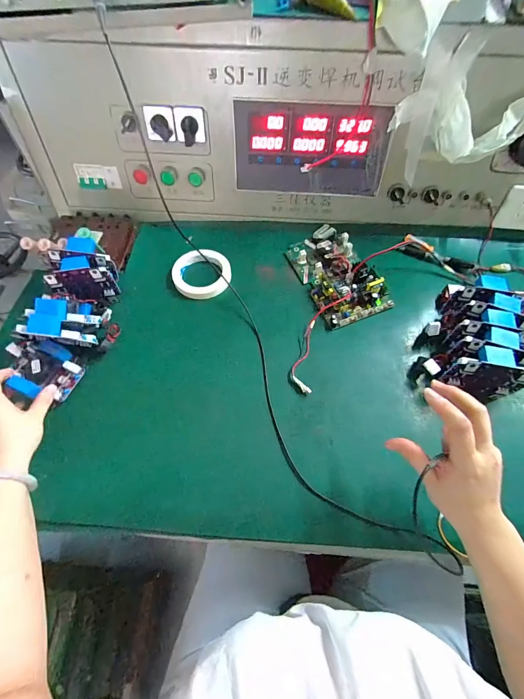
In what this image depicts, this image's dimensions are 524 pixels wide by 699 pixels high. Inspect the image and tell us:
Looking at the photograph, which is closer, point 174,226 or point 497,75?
point 497,75

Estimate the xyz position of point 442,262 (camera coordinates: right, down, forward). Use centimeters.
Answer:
(33.3, -16.0, 60.7)

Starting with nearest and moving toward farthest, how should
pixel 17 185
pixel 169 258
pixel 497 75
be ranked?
pixel 497 75, pixel 169 258, pixel 17 185

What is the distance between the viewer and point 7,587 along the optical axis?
320 millimetres

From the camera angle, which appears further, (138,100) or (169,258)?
(169,258)

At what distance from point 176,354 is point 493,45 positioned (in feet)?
2.07

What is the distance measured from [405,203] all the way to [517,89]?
0.20m

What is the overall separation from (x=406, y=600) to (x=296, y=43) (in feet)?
2.74

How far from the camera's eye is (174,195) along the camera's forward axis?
62.9cm

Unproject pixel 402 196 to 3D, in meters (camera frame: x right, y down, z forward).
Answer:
(0.254, -0.276, 0.594)

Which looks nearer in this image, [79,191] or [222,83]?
[222,83]

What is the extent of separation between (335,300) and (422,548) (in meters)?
0.36

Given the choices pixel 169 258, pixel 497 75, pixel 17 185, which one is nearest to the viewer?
pixel 497 75

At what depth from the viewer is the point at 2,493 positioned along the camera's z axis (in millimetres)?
358

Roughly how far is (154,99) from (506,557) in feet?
2.44

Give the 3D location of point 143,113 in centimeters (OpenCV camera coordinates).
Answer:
(-19.1, -38.0, 53.1)

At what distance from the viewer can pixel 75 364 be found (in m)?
0.50

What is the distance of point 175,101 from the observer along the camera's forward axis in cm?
52.2

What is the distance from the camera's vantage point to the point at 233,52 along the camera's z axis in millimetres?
476

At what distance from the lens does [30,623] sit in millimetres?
318

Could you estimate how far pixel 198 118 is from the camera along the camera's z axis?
53.7cm

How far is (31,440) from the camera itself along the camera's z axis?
40.5 cm

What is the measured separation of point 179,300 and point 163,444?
0.811 ft
